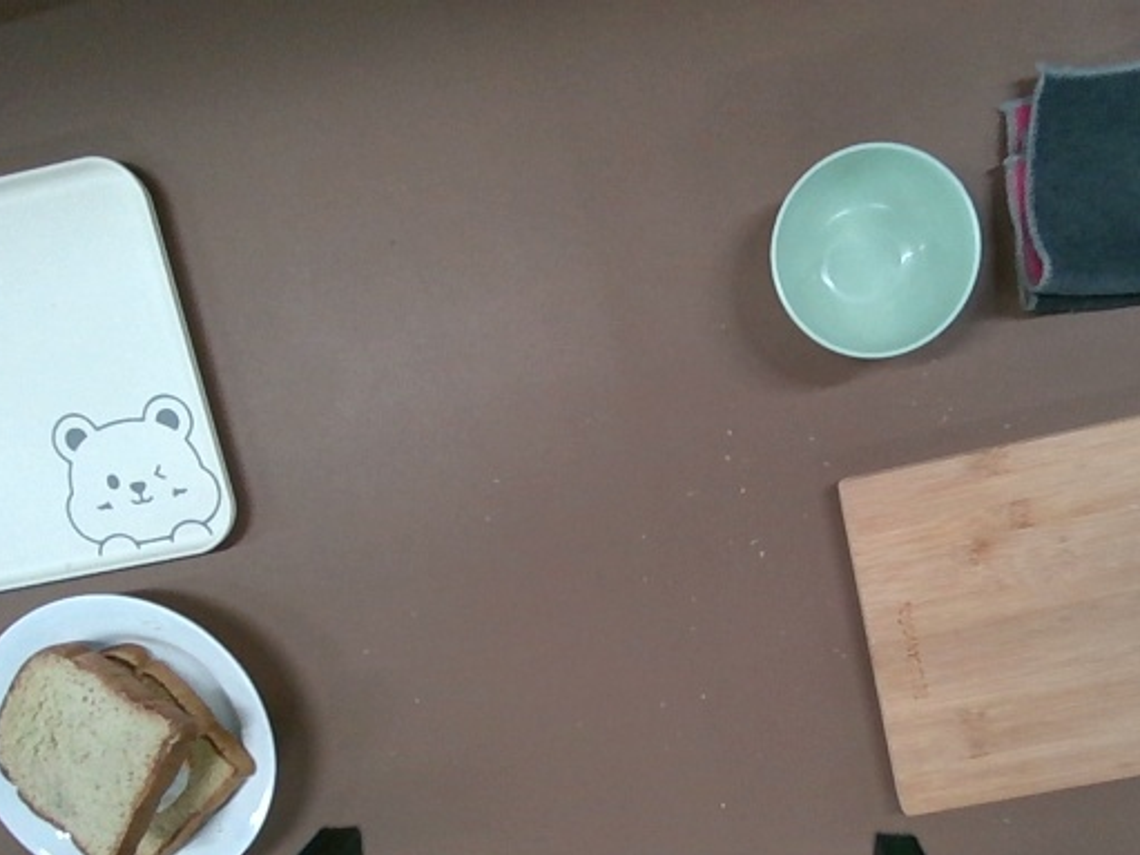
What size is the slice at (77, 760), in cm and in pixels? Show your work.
Actual size ≈ 11.7 cm
Edges: (45, 820), (127, 669)
Size in the image = √((127 - 45)² + (820 - 669)²) = 172 px
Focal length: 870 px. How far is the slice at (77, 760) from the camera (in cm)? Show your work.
Depth = focal length · actual size / size in the image = 870 · 11.7 / 172 = 59.2 cm
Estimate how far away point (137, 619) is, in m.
0.599
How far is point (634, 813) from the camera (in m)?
0.623
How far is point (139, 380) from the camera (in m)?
0.590
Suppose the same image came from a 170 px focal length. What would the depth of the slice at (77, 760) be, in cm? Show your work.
Depth = focal length · actual size / size in the image = 170 · 11.7 / 172 = 11.6 cm
